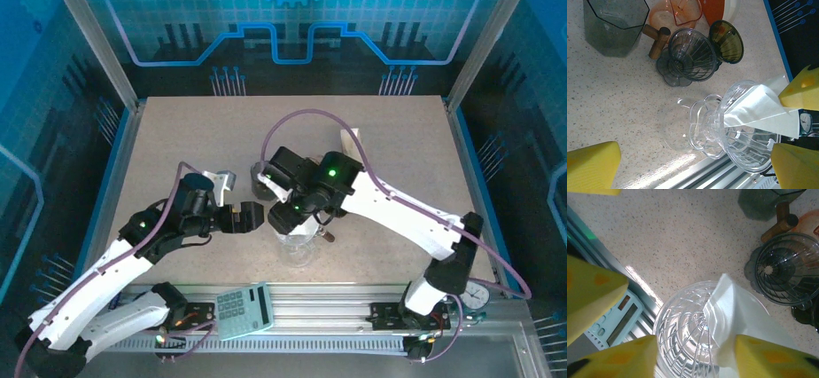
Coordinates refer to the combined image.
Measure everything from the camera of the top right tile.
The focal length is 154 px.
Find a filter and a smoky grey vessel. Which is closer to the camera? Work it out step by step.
Filter: at (760, 110), depth ≈ 15.6 cm
Smoky grey vessel: at (612, 25), depth ≈ 20.2 cm
Depths: 15.6 < 20.2
Answer: filter
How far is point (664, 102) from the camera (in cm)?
32.4
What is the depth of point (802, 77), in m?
0.13
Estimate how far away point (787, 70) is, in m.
0.67
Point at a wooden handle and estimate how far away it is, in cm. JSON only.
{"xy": [655, 40], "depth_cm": 26.3}
